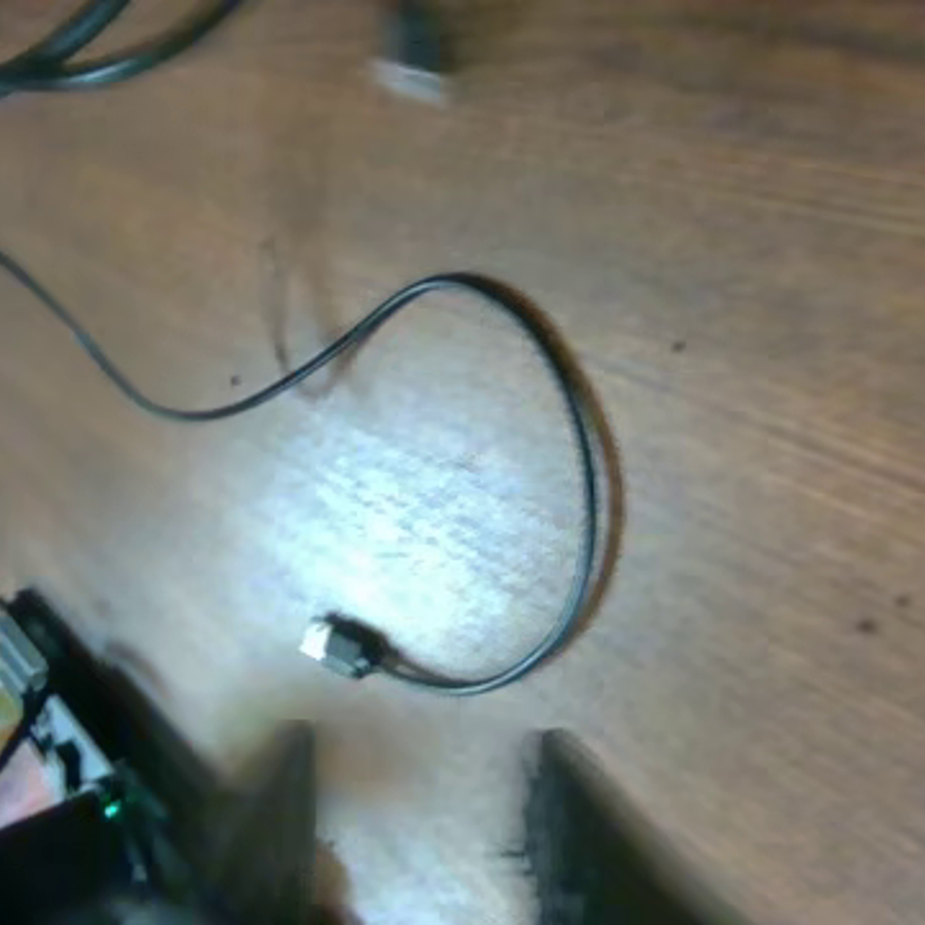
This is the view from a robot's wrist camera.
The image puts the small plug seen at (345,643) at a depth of 288 mm.
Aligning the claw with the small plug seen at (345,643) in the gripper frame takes 31 mm to the left and 106 mm down.
